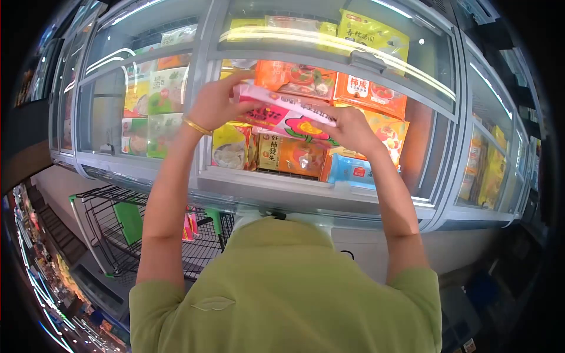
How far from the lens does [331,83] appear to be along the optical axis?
1.705 feet

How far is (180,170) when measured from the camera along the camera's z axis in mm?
243

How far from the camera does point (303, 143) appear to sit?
0.716m

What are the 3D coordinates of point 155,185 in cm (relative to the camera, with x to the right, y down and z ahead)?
(-19.2, 0.9, 22.9)

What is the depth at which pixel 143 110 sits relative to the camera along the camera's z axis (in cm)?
63.1

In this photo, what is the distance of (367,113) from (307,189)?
33.0cm

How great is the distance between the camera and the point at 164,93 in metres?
0.562

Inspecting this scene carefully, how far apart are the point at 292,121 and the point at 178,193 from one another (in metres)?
0.251

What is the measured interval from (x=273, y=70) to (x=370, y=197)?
485 millimetres

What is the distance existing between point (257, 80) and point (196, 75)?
253 mm

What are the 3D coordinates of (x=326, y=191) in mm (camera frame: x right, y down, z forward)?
(108, 27, 409)

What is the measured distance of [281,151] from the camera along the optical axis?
28.67 inches

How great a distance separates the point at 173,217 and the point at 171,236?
0.030 metres

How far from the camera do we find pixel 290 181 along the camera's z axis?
0.412 meters

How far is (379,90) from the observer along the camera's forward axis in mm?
483

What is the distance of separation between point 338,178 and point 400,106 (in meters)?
0.356

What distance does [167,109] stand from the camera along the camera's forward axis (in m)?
0.586

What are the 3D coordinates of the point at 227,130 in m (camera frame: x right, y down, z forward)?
(-0.177, -0.167, 0.569)
